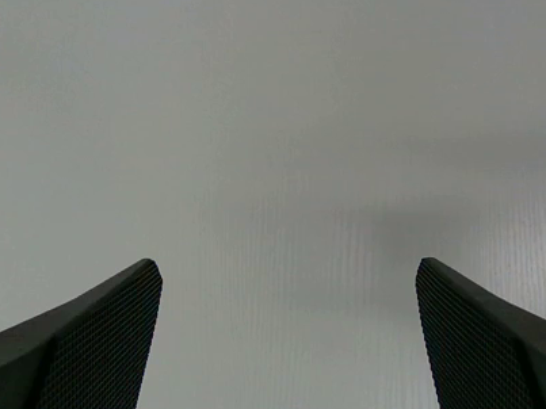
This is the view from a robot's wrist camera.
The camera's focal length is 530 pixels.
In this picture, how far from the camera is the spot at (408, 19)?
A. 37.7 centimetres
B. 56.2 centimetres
A. 37.7 centimetres
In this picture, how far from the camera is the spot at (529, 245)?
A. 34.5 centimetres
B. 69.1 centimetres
A. 34.5 centimetres
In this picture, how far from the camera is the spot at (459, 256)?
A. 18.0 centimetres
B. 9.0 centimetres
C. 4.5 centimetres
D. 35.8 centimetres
D. 35.8 centimetres
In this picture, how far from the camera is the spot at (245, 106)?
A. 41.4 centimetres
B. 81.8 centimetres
A. 41.4 centimetres
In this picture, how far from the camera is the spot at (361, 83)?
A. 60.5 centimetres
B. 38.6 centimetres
B. 38.6 centimetres
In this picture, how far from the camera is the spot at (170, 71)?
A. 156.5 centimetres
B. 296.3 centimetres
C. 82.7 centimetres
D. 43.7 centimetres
D. 43.7 centimetres
